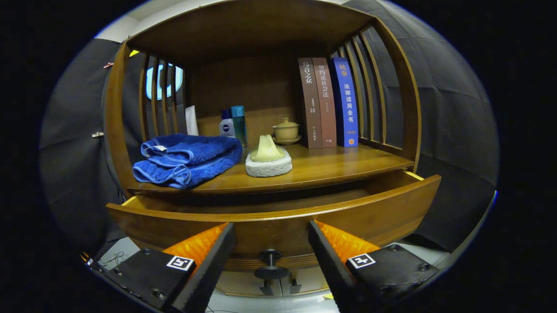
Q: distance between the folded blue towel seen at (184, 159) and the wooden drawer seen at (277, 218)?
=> My estimate is 180mm.
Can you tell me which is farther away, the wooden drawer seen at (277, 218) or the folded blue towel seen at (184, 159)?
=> The folded blue towel, I'd say.
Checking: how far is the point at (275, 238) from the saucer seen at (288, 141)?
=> About 332mm, straight-line.
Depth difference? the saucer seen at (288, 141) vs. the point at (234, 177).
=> It's 202mm farther away.
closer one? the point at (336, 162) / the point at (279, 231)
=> Looks like the point at (279, 231).
